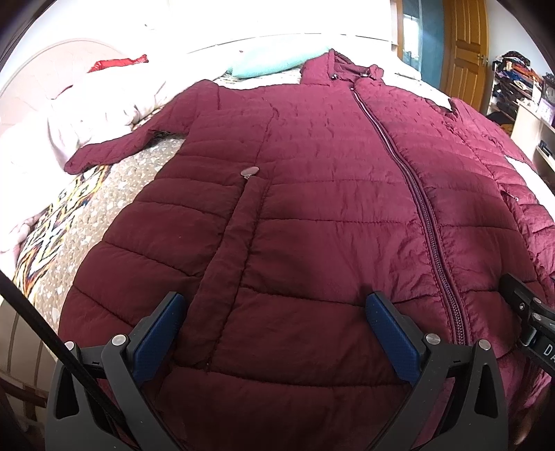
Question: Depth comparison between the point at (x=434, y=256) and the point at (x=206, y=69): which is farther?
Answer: point at (x=206, y=69)

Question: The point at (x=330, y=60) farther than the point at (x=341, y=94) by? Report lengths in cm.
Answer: 6

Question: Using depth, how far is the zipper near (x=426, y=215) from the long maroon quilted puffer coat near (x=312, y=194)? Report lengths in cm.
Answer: 9

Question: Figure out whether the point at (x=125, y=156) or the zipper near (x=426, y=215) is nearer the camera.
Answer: zipper near (x=426, y=215)

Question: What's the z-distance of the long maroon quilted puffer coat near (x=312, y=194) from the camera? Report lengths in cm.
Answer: 15

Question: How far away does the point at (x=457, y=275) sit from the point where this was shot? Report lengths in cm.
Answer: 10

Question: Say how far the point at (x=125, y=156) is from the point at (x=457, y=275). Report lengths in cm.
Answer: 46

